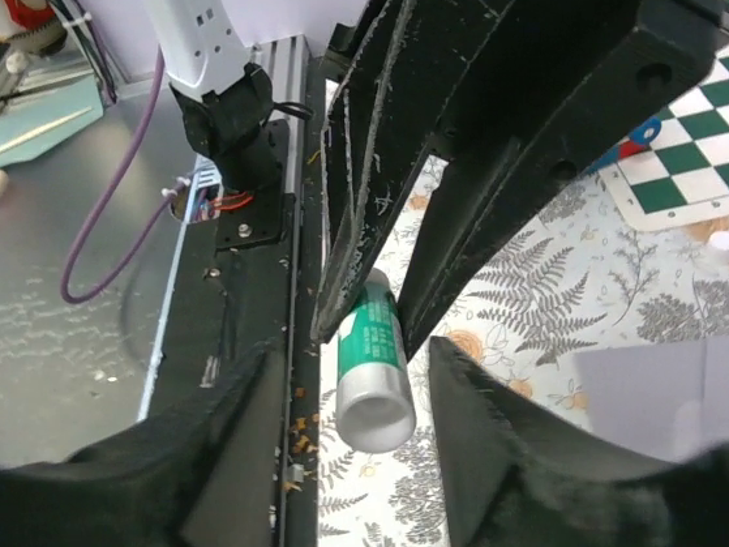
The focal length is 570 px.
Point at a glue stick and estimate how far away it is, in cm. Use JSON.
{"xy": [377, 419], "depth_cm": 13.7}
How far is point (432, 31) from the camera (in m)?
0.124
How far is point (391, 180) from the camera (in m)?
0.150
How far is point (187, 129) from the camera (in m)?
0.546
